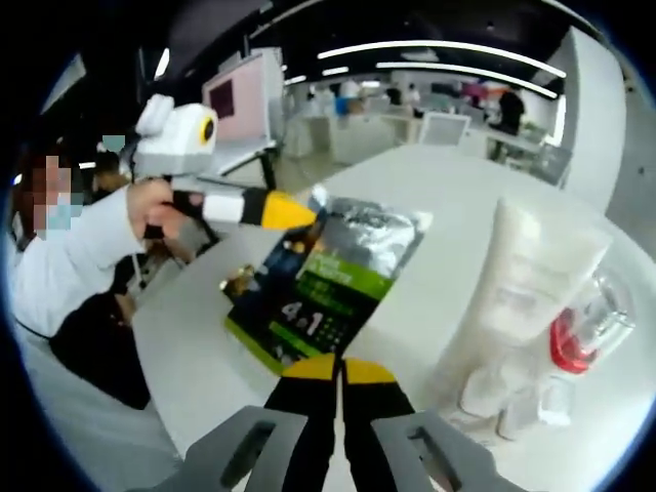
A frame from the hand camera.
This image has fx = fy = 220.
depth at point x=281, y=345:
5 inches.
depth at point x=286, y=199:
7 inches.
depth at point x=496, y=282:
3 inches.
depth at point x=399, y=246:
6 inches.
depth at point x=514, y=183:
21 inches.
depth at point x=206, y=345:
9 inches.
